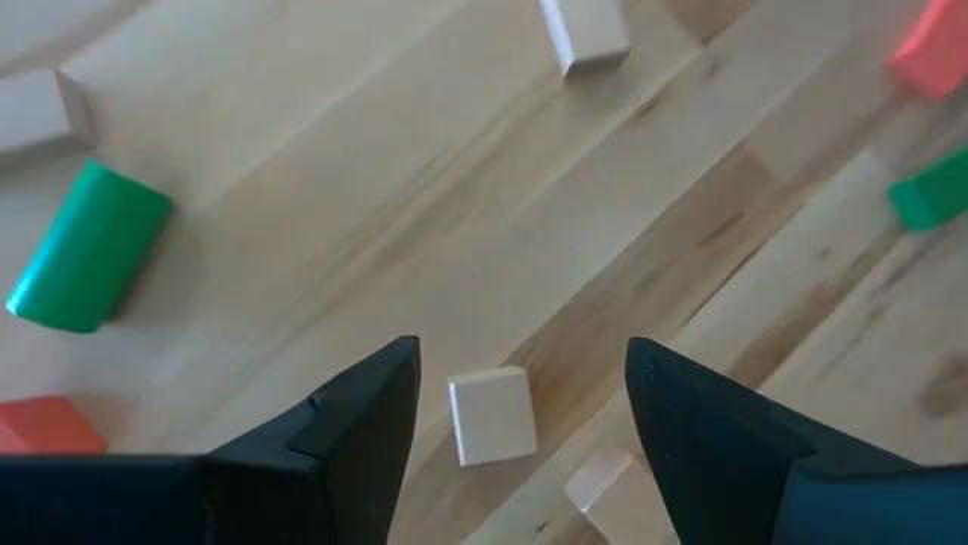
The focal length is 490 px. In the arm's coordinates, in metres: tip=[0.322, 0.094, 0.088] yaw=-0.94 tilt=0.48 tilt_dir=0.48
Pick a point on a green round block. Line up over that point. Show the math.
Green round block: at (68, 292)
Where the gripper would land: (492, 350)
Error right in the picture ≈ -0.159 m
Error up in the picture ≈ 0.023 m
Picture right, in the arm's axes = (cos(yaw), sin(yaw)) = (cos(-0.94), sin(-0.94)) = (0.590, -0.808)
Picture up, in the arm's axes = (-sin(yaw), cos(yaw)) = (0.808, 0.590)
Move = error right × picture right + error up × picture up = -0.159 × (0.590, -0.808) + 0.023 × (0.808, 0.590) = (-0.075, 0.142) m
Goal = tip + move = (0.322, 0.094) + (-0.075, 0.142) = (0.247, 0.236) m
Length of the move = √((-0.075)² + 0.142²) = 0.161 m
Lined up already (within 0.02 m)? 0.161 ≥ 0.02, so no
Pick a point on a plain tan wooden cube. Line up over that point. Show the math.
Plain tan wooden cube: at (492, 411)
Where the gripper would land: (492, 350)
Error right in the picture ≈ 0.000 m
Error up in the picture ≈ -0.026 m
Picture right, in the arm's axes = (cos(yaw), sin(yaw)) = (cos(-0.94), sin(-0.94)) = (0.590, -0.808)
Picture up, in the arm's axes = (-sin(yaw), cos(yaw)) = (0.808, 0.590)
Move = error right × picture right + error up × picture up = 0.000 × (0.590, -0.808) + (-0.026) × (0.808, 0.590) = (-0.021, -0.015) m
Goal = tip + move = (0.322, 0.094) + (-0.021, -0.015) = (0.301, 0.079) m
Length of the move = √((-0.021)² + (-0.015)²) = 0.026 m
Lined up already (within 0.02 m)? 0.026 ≥ 0.02, so no
